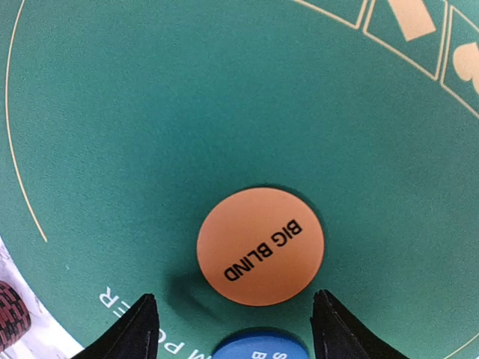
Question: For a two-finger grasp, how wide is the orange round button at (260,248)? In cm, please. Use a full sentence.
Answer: The orange round button at (260,248) measures 5.0 cm across.

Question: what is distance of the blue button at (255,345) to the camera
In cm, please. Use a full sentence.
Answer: The distance between the camera and the blue button at (255,345) comes out to 9.9 cm.

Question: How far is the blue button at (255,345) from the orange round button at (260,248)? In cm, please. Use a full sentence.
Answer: The estimated distance from the orange round button at (260,248) to the blue button at (255,345) is 4.9 cm.

